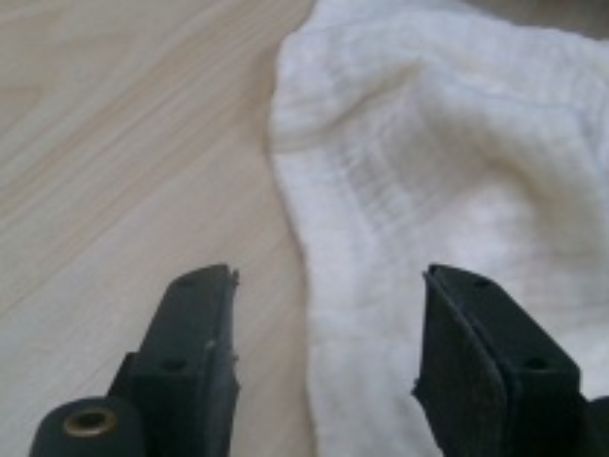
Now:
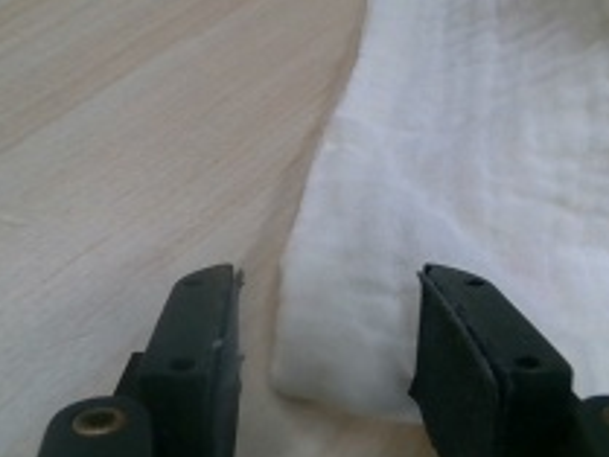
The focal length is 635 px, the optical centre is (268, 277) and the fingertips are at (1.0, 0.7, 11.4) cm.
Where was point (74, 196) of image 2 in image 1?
[89, 322]
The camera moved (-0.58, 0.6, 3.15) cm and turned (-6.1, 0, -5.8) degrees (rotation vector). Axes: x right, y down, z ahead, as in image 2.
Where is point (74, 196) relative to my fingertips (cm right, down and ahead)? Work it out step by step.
Match in image 1: (89, 322)
Lens distortion: small
Without the rotation = (89, 322) rotated by (6.1, 0, 5.8) degrees = (89, 236)
Parallax in y = 236 - 196 = 40 px
Pixels from centre = 236 - 277 = -41 px
Depth = (focal length · move down - pixels from centre · move ahead) / parallax = (635 · 0.6 - (-41) · 3.15) / 40 = (381 - (-129.15)) / 40 = 510.15 / 40 = 12.8 cm
Right of the camera = (x - centre x) · depth / focal length = (74 - 268) · 12.8 / 635 = -3.9 cm
Down from the camera = (y - centre y) · depth / focal length = (196 - 277) · 12.8 / 635 = -1.6 cm
Offset = (right, down, depth) - fingertips = (-3.9, -1.6, 12.8) - (1.0, 0.7, 11.4) = (-4.9, -2.3, 1.4) cm
If I closed now, would that point be between the fingertips? no
